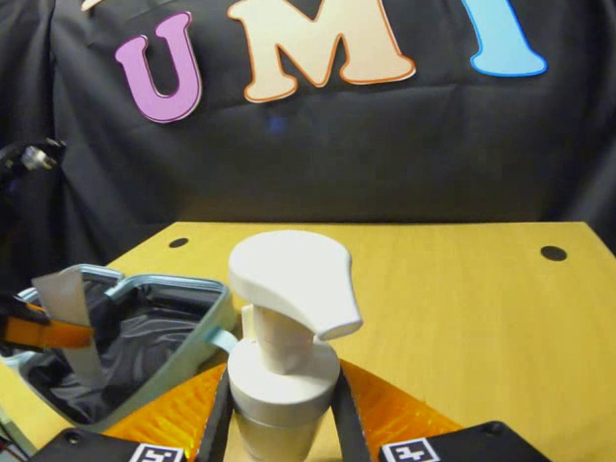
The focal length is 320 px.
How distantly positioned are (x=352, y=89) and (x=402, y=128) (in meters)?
0.140

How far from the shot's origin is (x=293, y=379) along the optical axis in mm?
108

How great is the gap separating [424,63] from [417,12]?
0.137 m

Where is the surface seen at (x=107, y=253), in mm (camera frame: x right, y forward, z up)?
(-777, 1055, -104)

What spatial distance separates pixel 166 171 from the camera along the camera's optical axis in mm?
812

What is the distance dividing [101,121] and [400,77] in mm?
872

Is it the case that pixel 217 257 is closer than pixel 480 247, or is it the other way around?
pixel 480 247

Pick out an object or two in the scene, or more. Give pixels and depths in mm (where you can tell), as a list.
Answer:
- white pump bottle (286, 358): 104 mm
- suitcase (164, 284): 500 mm
- tube (63, 297)

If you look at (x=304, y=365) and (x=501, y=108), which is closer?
(x=304, y=365)

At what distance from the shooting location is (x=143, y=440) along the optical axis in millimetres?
69

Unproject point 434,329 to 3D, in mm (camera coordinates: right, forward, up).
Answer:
(175, 391, -152)

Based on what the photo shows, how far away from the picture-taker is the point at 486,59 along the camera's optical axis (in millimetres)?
481

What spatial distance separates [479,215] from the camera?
64.2cm

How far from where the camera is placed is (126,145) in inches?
31.66

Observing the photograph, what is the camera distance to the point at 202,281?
1.557ft

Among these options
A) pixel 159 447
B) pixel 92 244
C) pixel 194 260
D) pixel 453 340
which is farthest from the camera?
pixel 92 244

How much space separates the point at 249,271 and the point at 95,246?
1255 millimetres

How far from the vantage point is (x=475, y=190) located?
621 millimetres
